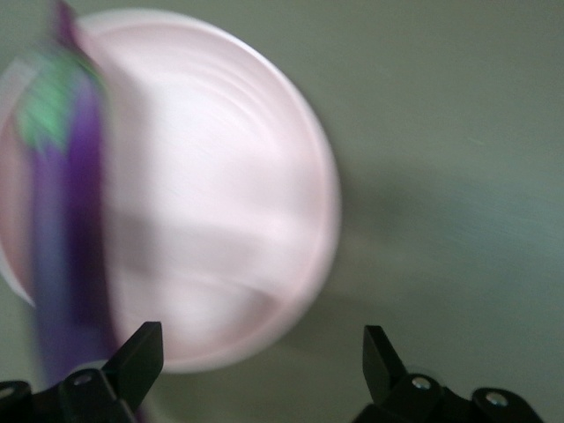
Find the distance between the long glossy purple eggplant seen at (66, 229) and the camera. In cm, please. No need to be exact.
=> 16
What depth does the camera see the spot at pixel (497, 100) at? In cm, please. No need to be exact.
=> 20
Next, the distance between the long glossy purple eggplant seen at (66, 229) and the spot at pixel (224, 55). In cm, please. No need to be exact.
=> 12
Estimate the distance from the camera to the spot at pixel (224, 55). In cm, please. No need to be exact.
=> 18
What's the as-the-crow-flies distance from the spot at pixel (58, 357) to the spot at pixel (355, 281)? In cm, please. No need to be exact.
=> 17
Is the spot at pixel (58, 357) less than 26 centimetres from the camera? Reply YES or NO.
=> YES
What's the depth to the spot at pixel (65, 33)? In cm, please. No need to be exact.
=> 16
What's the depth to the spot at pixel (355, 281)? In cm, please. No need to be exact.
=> 22
